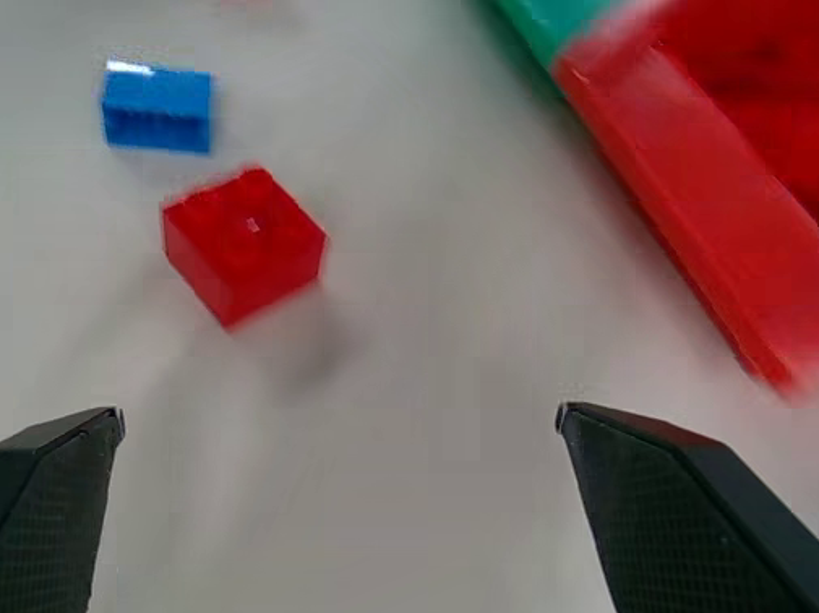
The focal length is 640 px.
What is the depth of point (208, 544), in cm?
14.4
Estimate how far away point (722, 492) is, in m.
0.068
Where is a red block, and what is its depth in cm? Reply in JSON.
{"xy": [242, 244], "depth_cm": 16.9}
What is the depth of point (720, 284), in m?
0.179
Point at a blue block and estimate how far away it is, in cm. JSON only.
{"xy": [158, 107], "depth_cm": 19.5}
